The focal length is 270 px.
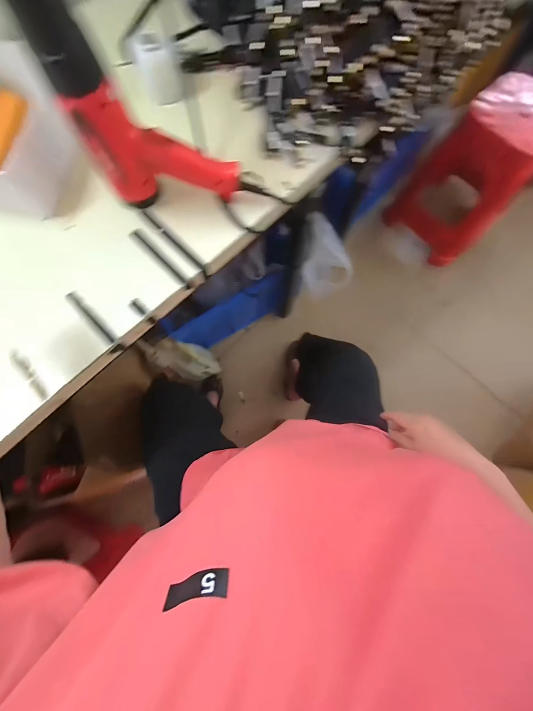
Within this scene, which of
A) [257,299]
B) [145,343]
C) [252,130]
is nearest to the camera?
[252,130]

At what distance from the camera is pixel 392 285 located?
5.184ft

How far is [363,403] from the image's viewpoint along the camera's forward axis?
2.169 ft

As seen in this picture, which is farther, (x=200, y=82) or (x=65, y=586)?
(x=200, y=82)

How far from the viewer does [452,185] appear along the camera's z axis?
1.067 meters

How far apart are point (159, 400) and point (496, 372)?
1.472 metres

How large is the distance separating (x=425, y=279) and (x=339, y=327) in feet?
2.377

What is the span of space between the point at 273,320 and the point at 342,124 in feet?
2.520

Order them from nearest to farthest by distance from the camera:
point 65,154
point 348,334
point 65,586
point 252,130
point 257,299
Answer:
point 65,586 → point 65,154 → point 252,130 → point 257,299 → point 348,334

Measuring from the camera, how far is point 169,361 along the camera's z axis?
35.75 inches

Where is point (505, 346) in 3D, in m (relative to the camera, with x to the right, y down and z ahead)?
(1.047, -0.041, 1.188)

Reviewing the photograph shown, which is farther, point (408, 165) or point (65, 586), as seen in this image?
point (408, 165)

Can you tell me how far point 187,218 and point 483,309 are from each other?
138.6 centimetres

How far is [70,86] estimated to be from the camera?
0.890ft

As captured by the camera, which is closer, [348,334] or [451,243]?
[451,243]

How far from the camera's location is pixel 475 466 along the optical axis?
351mm

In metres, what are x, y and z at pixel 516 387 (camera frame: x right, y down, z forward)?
(1.102, 0.141, 1.194)

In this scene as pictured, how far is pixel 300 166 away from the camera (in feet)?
1.414

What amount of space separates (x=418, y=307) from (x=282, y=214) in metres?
1.363

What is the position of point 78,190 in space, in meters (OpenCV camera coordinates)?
(-0.287, -0.252, 0.414)

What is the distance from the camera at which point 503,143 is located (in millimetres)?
854

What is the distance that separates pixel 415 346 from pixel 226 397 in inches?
48.71

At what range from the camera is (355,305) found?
6.049ft
